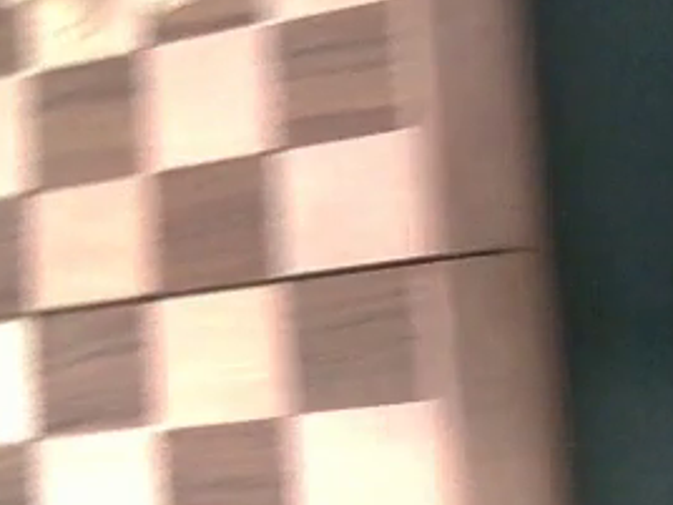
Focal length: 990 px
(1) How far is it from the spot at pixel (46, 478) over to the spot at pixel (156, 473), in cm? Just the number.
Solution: 2.7
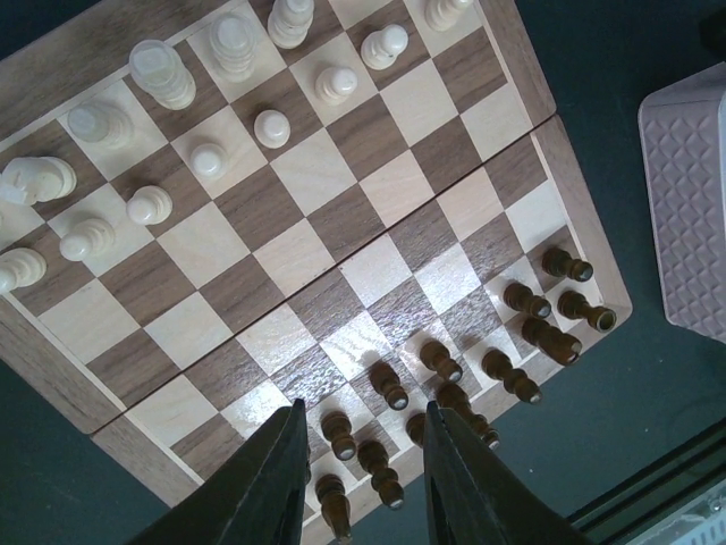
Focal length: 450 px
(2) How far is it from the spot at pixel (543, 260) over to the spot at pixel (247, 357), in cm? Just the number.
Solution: 17.2
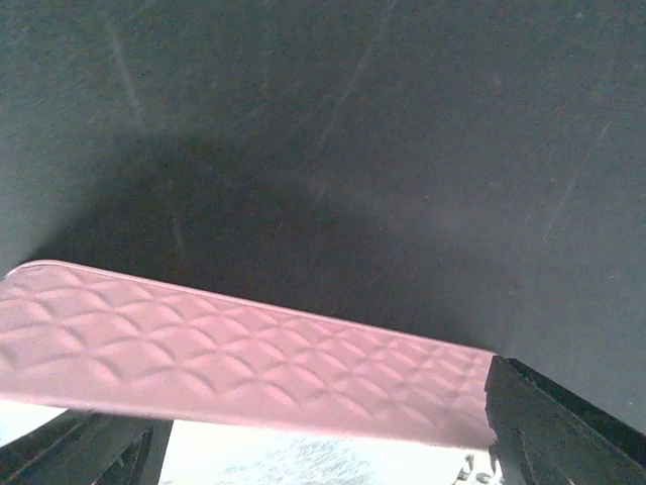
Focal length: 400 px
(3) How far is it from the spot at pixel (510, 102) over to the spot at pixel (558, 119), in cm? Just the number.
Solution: 1.9
